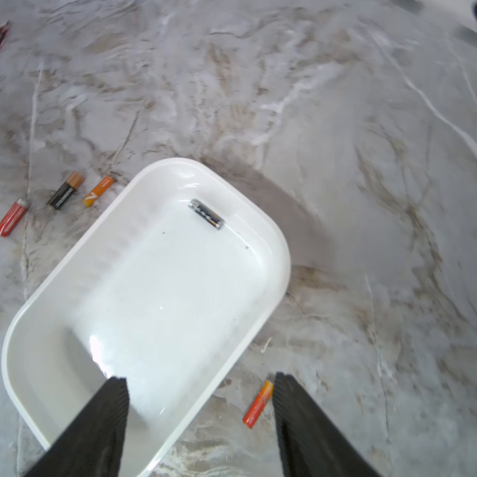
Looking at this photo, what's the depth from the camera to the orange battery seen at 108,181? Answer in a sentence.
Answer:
From the lens, the orange battery seen at 108,181 is about 31.9 centimeters away.
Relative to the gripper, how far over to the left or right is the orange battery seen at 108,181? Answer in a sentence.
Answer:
The off-center distance of the orange battery seen at 108,181 from the gripper centerline is 11.4 centimeters to the left.
